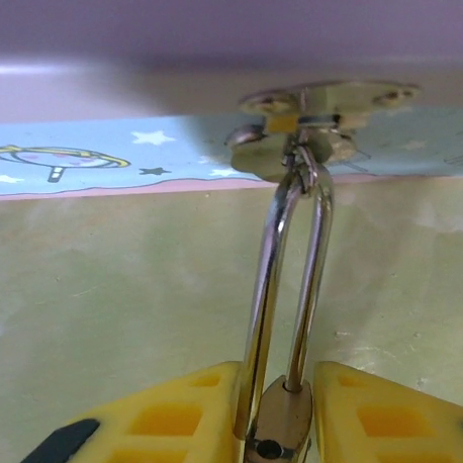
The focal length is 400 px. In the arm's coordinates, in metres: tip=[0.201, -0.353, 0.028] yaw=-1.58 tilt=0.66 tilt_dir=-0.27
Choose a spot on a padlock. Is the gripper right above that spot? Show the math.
Padlock: at (276, 423)
Going straight down, the gripper lands at: (279, 356)
Offset right in the image ≈ -0.002 m
Offset up in the image ≈ -0.013 m
Image right, in the arm's axes = (cos(yaw), sin(yaw)) = (cos(-1.58), sin(-1.58)) = (-0.009, -1.000)
Image up, in the arm's axes = (-sin(yaw), cos(yaw)) = (1.000, -0.009)
Move = offset right × image right + offset up × image up = -0.002 × (-0.009, -1.000) + (-0.013) × (1.000, -0.009) = (-0.013, 0.002) m
Target = tip + move = (0.201, -0.353) + (-0.013, 0.002) = (0.188, -0.351) m
Length of the move = √((-0.013)² + 0.002²) = 0.013 m
Lined up (within 0.02 m)? 0.013 < 0.02, so yes
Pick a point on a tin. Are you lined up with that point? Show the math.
Tin: at (73, 167)
Going straight down, the gripper lands at: (279, 356)
Offset right in the image ≈ -0.044 m
Offset up in the image ≈ 0.040 m
Image right, in the arm's axes = (cos(yaw), sin(yaw)) = (cos(-1.58), sin(-1.58)) = (-0.009, -1.000)
Image up, in the arm's axes = (-sin(yaw), cos(yaw)) = (1.000, -0.009)
Move = offset right × image right + offset up × image up = -0.044 × (-0.009, -1.000) + 0.040 × (1.000, -0.009) = (0.040, 0.044) m
Target = tip + move = (0.201, -0.353) + (0.040, 0.044) = (0.241, -0.309) m
Length of the move = √(0.040² + 0.044²) = 0.059 m
Lined up (within 0.02 m)? 0.059 ≥ 0.02, so no
